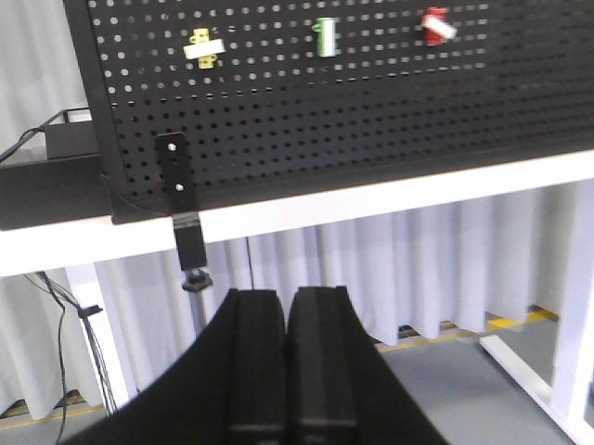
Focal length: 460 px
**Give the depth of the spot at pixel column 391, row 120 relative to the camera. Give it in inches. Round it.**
21

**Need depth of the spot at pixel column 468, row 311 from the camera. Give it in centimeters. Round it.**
153

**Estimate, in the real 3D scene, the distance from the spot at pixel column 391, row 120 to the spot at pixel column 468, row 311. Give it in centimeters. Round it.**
119

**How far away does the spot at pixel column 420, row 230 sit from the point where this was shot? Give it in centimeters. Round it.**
140

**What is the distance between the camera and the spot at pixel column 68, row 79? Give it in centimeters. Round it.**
110

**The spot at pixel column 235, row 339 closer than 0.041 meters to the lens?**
nope

